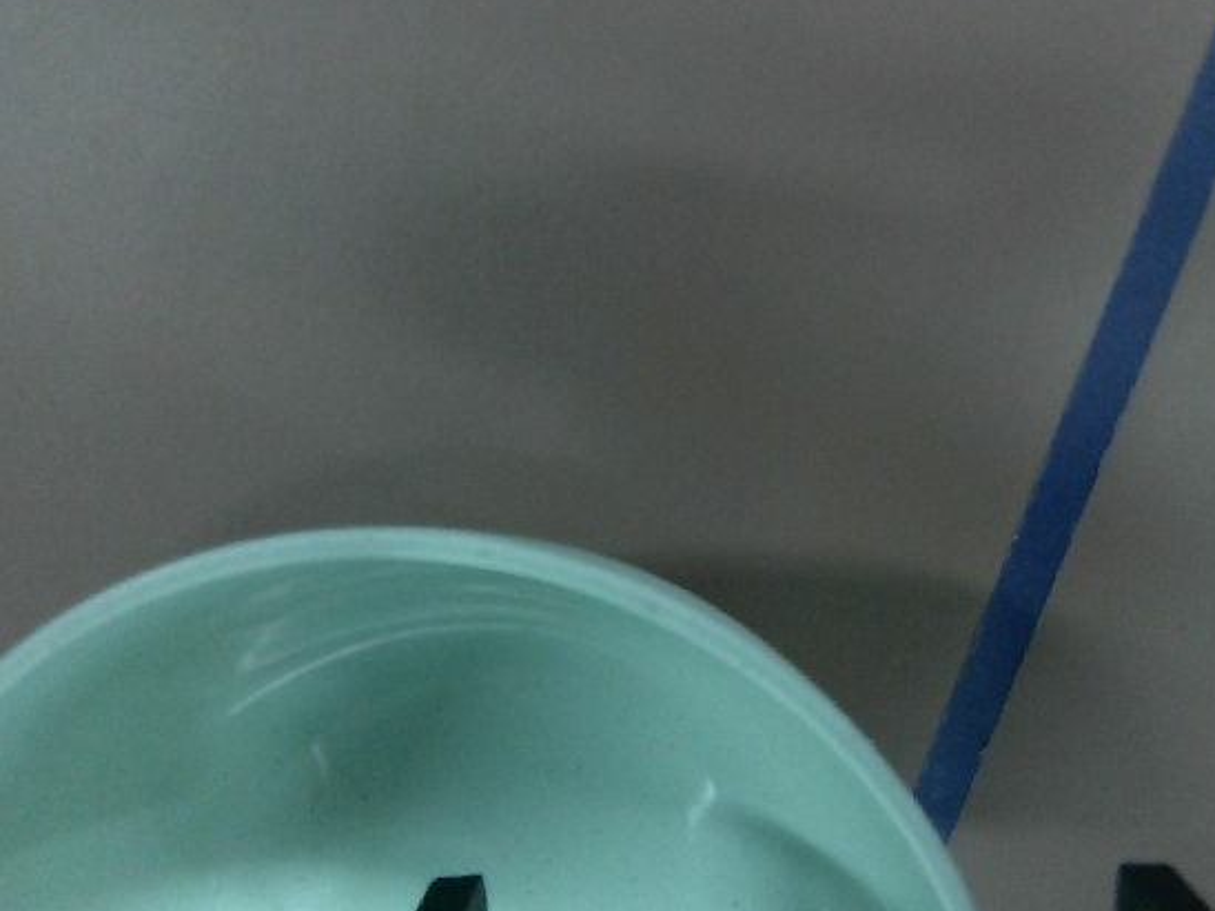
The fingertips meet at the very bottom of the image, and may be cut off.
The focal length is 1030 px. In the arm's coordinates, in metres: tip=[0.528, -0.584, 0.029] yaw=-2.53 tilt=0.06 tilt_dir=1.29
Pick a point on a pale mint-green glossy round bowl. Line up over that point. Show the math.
Pale mint-green glossy round bowl: at (442, 743)
Where the gripper would land: (791, 829)
Error right in the picture: about -0.061 m
Error up in the picture: about 0.017 m
Picture right, in the arm's axes = (cos(yaw), sin(yaw)) = (cos(-2.53), sin(-2.53)) = (-0.819, -0.574)
Picture up, in the arm's axes = (-sin(yaw), cos(yaw)) = (0.574, -0.819)
Move = error right * picture right + error up * picture up = -0.061 * (-0.819, -0.574) + 0.017 * (0.574, -0.819) = (0.060, 0.021) m
Goal = tip + move = (0.528, -0.584) + (0.060, 0.021) = (0.588, -0.563) m
Distance to move = sqrt(0.060^2 + 0.021^2) = 0.064 m
Lined up before moving (within 0.02 m)? 0.064 >= 0.02, so no
